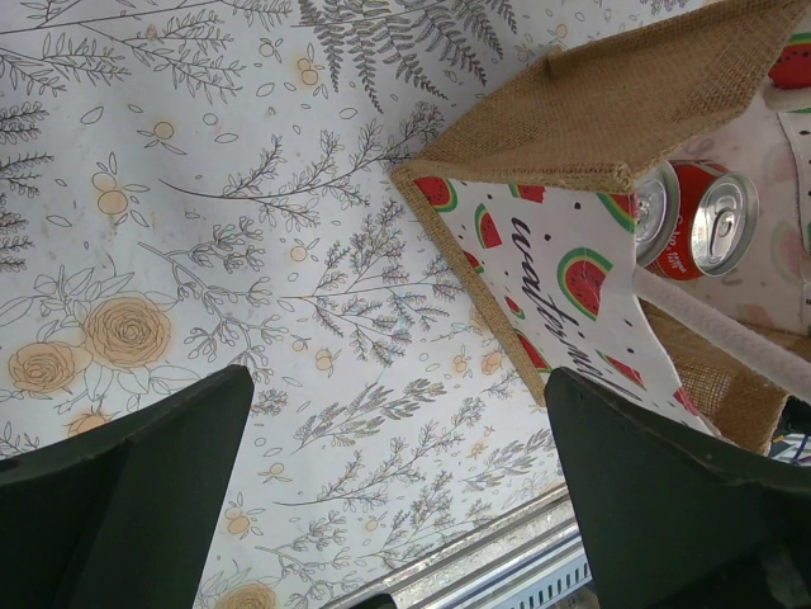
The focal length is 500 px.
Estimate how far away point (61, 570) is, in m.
0.07
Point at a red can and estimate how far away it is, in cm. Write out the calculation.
Pixel: (716, 221)
Opposite edges: (693, 278), (720, 165)
Size in pixels = sqrt((720 - 693)^2 + (278 - 165)^2) = 116 px
Physical size: about 5.9 cm
Depth = focal length * physical size / size in pixels = 500 * 5.9 / 116 = 25.4 cm
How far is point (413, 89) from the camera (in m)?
0.28
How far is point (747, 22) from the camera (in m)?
0.21
